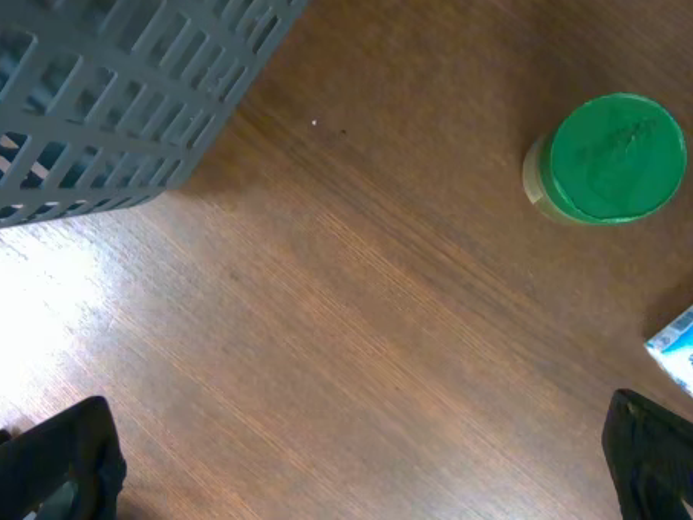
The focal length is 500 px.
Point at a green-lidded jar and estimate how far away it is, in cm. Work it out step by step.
Pixel: (601, 169)
Endpoints: (567, 116), (647, 215)
Size in the image = √((647 - 567)² + (215 - 116)²) = 127 px
Real size ≈ 6.5 cm
Distance from the camera = focal length × real size / size in the image = 500 × 6.5 / 127 = 25.6 cm
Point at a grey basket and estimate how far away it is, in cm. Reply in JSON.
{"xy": [65, 75], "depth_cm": 18.4}
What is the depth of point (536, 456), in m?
0.347
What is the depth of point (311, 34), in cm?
35.9
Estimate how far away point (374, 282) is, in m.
0.360
